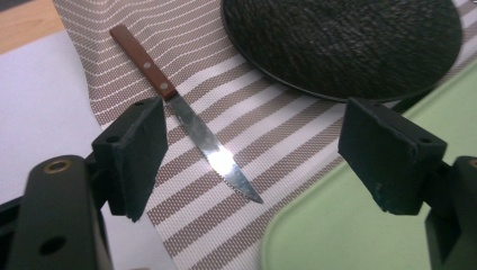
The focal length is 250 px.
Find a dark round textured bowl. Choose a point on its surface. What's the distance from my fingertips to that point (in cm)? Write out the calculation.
Where the fingertips would meet: pixel (249, 124), depth: about 10.8 cm
Dark round textured bowl: pixel (367, 48), depth: about 21.4 cm
Ahead = object depth - fingertip depth = 21.4 - 10.8 = 10.6 cm
Right of the fingertips: about 10.9 cm
Down from the fingertips: about -7.1 cm
Straight-line distance = sqrt(ahead^2 + right^2 + down^2) = sqrt(10.6^2 + 10.9^2 + (-7.1)^2) = 16.8 cm
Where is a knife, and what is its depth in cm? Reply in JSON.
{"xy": [219, 156], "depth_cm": 17.9}
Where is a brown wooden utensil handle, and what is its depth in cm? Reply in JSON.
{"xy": [122, 35], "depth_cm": 22.3}
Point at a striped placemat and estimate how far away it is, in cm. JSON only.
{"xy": [273, 125], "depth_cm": 18.9}
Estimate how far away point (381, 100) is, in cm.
17.8
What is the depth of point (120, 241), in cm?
15.4
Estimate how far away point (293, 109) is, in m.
0.20
